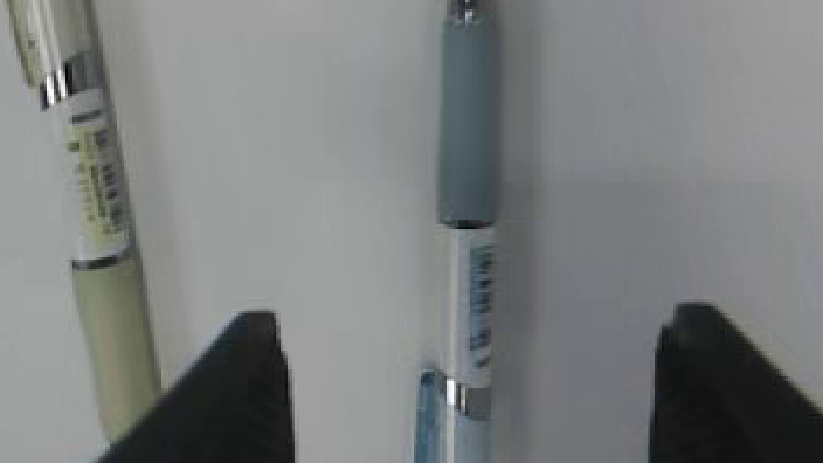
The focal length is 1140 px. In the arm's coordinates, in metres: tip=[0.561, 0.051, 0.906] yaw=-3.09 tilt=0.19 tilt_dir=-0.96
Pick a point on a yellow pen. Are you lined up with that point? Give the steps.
Yellow pen: at (71, 171)
Spot straight below the gripper: (512, 86)
Offset right in the image ≈ -0.086 m
Offset up in the image ≈ -0.017 m
Image right, in the arm's axes = (cos(yaw), sin(yaw)) = (cos(-3.09), sin(-3.09)) = (-0.999, -0.052)
Image up, in the arm's axes = (-sin(yaw), cos(yaw)) = (0.052, -0.999)
Move = offset right × image right + offset up × image up = -0.086 × (-0.999, -0.052) + (-0.017) × (0.052, -0.999) = (0.085, 0.021) m
New position = tip + move = (0.561, 0.051) + (0.085, 0.021) = (0.646, 0.072) m
Length of the move = √(0.085² + 0.021²) = 0.088 m
Lined up (within 0.02 m)? 0.088 ≥ 0.02, so no
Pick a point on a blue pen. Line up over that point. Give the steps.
Blue pen: at (466, 288)
Spot straight below the gripper: (512, 86)
Offset right in the image ≈ -0.008 m
Offset up in the image ≈ -0.039 m
Image right, in the arm's axes = (cos(yaw), sin(yaw)) = (cos(-3.09), sin(-3.09)) = (-0.999, -0.052)
Image up, in the arm's axes = (-sin(yaw), cos(yaw)) = (0.052, -0.999)
Move = offset right × image right + offset up × image up = -0.008 × (-0.999, -0.052) + (-0.039) × (0.052, -0.999) = (0.006, 0.039) m
New position = tip + move = (0.561, 0.051) + (0.006, 0.039) = (0.567, 0.090) m
Length of the move = √(0.006² + 0.039²) = 0.039 m
Lined up before moving (within 0.02 m)? 0.039 ≥ 0.02, so no
